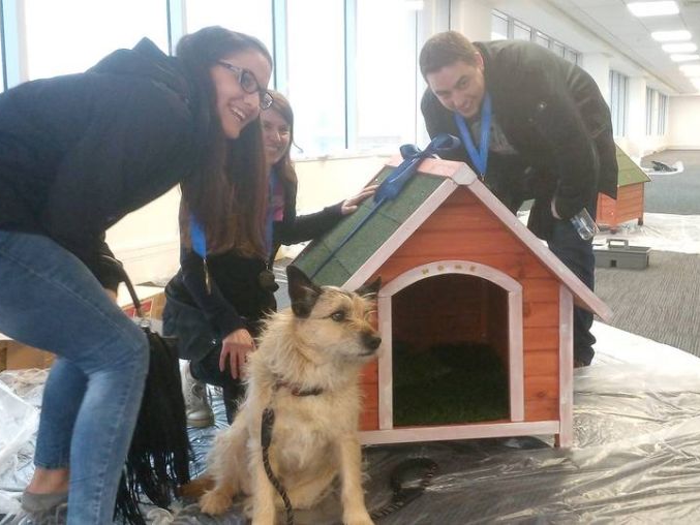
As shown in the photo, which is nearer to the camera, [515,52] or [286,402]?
[286,402]

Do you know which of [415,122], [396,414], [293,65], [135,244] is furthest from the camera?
[415,122]

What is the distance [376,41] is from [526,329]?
732cm

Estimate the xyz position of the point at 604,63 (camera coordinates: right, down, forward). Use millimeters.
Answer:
(5499, -4304, 16387)

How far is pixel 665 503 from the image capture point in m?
2.03

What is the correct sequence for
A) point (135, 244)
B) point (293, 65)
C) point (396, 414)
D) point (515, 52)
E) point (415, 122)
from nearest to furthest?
point (396, 414) → point (515, 52) → point (135, 244) → point (293, 65) → point (415, 122)

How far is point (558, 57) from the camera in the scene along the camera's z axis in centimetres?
287

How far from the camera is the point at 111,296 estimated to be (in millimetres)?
1761

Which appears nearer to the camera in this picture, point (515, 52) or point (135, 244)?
point (515, 52)

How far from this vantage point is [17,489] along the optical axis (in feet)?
7.14

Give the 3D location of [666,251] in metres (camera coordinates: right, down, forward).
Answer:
(2.74, -0.09, 6.57)

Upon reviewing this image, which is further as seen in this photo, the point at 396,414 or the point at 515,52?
the point at 515,52

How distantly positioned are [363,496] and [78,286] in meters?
0.92

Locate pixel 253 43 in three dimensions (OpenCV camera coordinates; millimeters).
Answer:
(-228, -518, 1793)

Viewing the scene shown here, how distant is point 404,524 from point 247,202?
0.96 metres

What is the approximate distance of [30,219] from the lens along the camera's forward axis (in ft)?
4.80

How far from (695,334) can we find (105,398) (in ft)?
10.7

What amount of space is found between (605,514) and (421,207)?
0.95 m

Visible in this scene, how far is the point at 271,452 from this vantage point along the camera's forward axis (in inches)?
74.0

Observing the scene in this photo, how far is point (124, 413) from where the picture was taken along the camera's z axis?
1.58m

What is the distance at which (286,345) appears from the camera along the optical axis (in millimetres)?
1867

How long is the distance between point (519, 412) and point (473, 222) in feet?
2.00

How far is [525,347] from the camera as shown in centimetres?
233
